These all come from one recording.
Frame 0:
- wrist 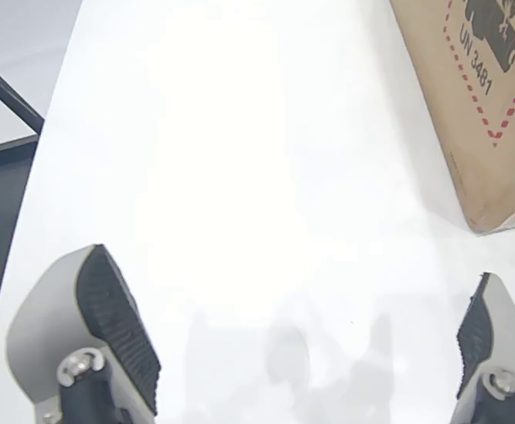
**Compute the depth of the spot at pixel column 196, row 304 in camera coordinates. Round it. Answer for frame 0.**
Approx. 25cm

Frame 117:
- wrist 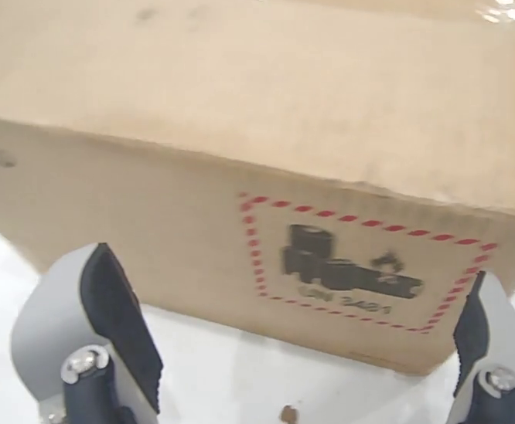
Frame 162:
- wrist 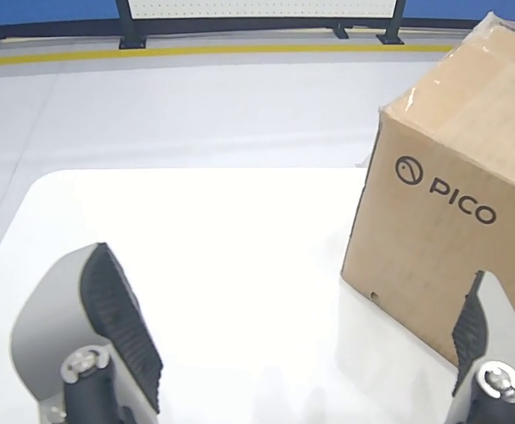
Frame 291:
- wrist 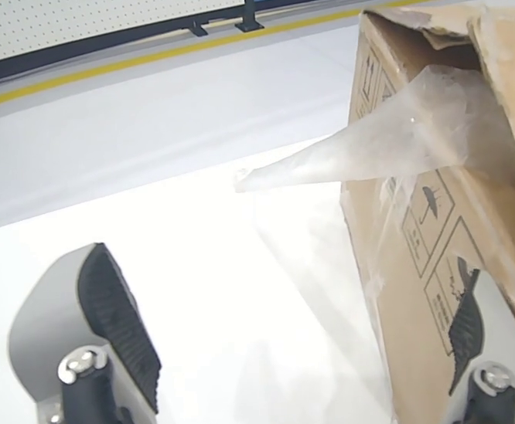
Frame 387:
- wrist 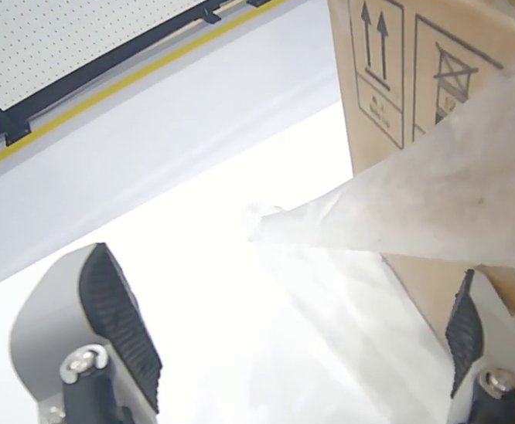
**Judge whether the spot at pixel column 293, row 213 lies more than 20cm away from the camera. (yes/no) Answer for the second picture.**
No

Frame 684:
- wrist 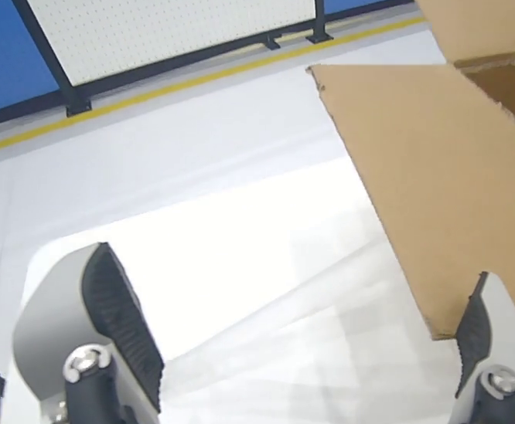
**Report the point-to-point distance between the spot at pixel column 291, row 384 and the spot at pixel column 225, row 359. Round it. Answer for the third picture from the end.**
Approx. 5cm

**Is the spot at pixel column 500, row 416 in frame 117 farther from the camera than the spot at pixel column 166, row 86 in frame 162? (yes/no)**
No

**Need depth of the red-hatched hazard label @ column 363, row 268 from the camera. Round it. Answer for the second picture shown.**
Approx. 16cm

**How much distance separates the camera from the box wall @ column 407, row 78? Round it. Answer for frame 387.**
Approx. 11cm

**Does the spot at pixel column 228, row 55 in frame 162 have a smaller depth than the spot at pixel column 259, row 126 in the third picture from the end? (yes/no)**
No

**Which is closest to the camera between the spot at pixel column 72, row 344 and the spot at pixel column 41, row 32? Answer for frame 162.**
The spot at pixel column 72, row 344

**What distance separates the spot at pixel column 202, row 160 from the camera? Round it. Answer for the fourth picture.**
Approx. 149cm

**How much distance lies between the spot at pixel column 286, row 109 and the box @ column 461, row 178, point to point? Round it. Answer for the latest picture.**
Approx. 179cm

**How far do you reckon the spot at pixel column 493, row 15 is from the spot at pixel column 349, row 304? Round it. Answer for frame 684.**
Approx. 28cm

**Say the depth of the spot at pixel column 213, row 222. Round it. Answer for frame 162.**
Approx. 38cm

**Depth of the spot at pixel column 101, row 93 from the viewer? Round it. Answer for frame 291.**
Approx. 188cm

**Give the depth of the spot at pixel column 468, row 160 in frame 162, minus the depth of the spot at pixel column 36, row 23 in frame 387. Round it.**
-164cm

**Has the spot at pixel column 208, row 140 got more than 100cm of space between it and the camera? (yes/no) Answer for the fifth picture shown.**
Yes

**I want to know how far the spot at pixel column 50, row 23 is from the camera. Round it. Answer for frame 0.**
Approx. 159cm

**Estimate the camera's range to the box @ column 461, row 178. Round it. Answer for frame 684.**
Approx. 18cm

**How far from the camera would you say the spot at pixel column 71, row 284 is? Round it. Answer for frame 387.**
Approx. 10cm

